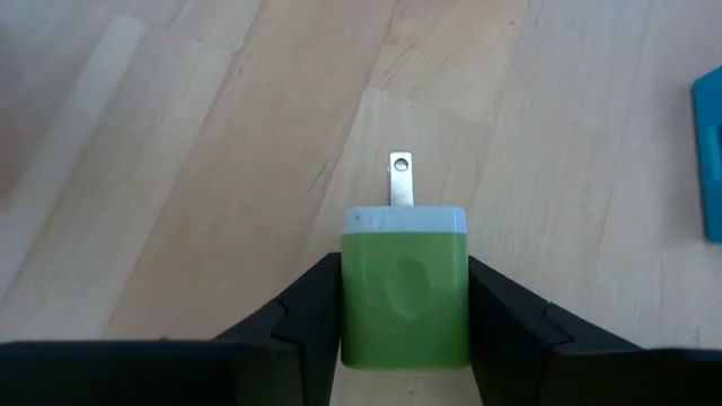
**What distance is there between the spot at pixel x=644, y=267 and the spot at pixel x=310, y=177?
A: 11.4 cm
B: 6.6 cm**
A

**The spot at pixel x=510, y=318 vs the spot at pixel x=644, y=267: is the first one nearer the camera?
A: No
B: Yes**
B

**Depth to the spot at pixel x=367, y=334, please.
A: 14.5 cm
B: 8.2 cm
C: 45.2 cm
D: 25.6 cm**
B

